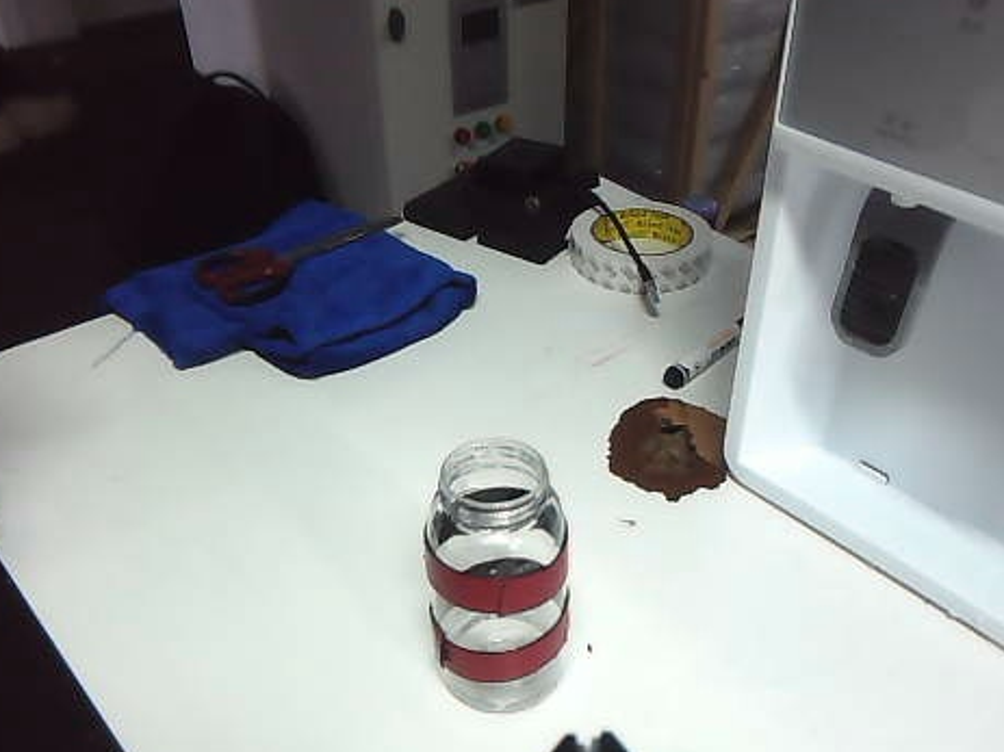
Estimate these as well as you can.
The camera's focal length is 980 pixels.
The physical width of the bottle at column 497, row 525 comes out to 5.8 centimeters.
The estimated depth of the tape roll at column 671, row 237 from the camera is 81.4 centimeters.
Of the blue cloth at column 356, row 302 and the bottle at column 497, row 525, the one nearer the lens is the bottle.
